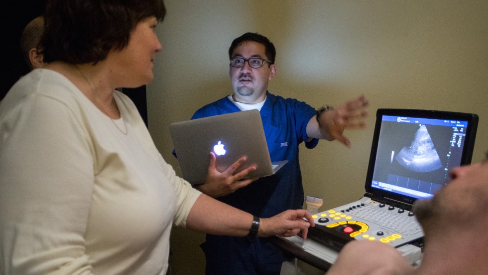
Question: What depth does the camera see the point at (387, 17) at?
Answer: 167.1 cm

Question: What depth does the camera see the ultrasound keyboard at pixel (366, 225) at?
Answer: 118.9 cm

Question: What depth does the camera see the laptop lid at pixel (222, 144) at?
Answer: 134.5 cm

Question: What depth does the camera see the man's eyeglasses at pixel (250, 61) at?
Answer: 173.7 cm

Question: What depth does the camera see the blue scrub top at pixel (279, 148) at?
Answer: 166.5 cm

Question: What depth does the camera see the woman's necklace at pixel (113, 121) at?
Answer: 97.6 cm

